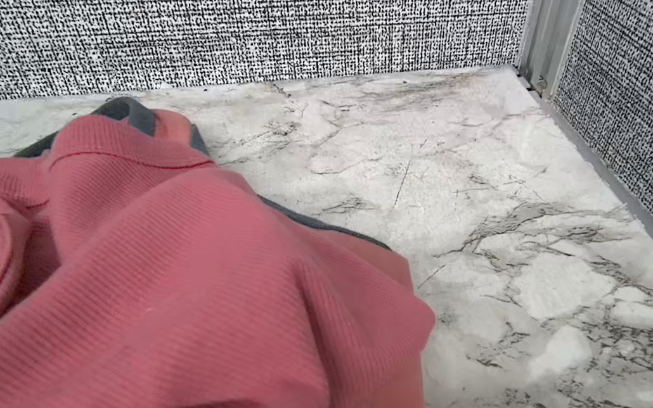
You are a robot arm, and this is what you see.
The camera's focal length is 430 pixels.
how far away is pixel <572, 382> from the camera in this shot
0.179m

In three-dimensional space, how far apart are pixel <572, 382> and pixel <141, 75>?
0.438m

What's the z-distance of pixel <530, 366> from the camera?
0.188m

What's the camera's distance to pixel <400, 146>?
0.327m

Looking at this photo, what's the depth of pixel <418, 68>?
0.460m

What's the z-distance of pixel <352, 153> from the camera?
0.325m

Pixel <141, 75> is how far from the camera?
0.448m

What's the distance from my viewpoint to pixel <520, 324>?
0.204m

